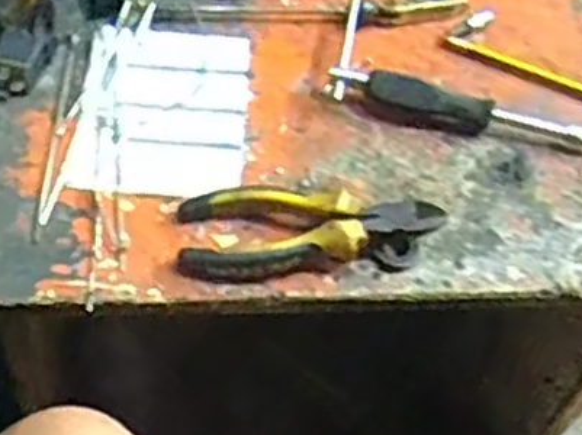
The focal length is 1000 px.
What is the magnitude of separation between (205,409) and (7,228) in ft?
1.370

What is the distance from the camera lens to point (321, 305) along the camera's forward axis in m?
0.609

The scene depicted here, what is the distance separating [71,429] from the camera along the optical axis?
48.9 cm

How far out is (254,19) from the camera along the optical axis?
0.716 meters

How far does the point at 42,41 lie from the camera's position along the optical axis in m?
0.674

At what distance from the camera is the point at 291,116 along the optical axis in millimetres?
671

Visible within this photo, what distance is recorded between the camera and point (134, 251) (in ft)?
1.971

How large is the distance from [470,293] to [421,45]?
0.654 feet

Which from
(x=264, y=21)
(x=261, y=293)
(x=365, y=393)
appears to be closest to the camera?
(x=261, y=293)

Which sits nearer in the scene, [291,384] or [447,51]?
[447,51]

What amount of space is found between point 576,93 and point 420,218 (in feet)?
0.609

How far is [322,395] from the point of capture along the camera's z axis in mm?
934

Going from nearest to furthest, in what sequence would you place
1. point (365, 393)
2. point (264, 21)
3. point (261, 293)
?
point (261, 293)
point (264, 21)
point (365, 393)

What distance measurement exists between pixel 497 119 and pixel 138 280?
266 millimetres

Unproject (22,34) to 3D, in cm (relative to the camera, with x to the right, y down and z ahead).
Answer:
(-18.6, -12.7, 67.0)

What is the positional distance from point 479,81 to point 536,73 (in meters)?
0.042

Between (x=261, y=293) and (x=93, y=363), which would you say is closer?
(x=261, y=293)

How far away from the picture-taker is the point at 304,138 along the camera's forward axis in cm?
66.5

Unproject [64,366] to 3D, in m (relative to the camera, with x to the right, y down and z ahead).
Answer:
(-0.217, 0.142, 0.946)

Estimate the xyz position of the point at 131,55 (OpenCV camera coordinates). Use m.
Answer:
(-0.111, -0.113, 0.682)

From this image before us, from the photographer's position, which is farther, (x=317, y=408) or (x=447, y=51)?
(x=317, y=408)

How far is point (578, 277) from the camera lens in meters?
0.631

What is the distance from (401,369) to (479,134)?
0.272 meters
